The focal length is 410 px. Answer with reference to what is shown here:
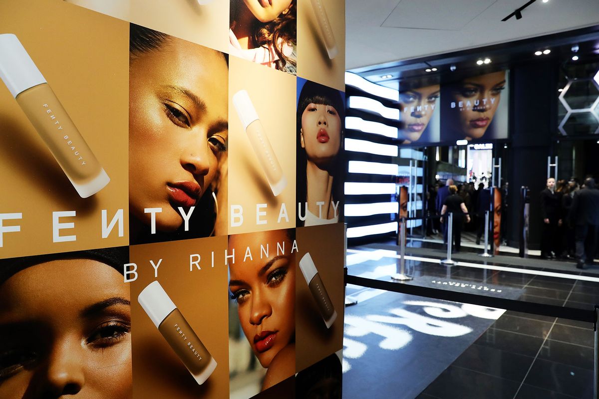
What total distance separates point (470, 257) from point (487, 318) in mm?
4259

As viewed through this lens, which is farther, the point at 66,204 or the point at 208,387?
the point at 208,387

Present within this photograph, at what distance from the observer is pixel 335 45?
2.33 meters

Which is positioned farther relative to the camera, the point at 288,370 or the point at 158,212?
the point at 288,370

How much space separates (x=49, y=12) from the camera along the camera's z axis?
3.67 feet

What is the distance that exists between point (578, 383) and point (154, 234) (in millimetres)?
3748

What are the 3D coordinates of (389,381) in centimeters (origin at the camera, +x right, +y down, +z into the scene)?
(75, 152, 343)

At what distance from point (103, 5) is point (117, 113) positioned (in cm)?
32

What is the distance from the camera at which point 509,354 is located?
13.2ft

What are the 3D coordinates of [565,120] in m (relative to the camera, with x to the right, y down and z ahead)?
(6.25, -1.86, 9.67)

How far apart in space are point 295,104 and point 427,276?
583 centimetres

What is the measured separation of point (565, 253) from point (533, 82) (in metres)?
4.13

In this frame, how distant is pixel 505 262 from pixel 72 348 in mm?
8967

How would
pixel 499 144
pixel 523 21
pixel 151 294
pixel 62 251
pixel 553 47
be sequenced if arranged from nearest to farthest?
1. pixel 62 251
2. pixel 151 294
3. pixel 523 21
4. pixel 553 47
5. pixel 499 144

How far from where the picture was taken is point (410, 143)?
12336mm

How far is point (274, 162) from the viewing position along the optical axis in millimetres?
1887

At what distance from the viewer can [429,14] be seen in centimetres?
631

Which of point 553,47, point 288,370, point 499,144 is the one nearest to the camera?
point 288,370

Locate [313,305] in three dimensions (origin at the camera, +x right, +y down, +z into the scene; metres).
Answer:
(0.08, 0.58, 2.24)

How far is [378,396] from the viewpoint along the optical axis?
3186 millimetres

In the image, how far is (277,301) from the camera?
1.98 meters

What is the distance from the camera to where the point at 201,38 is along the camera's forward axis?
5.05 ft

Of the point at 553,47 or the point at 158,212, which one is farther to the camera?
the point at 553,47
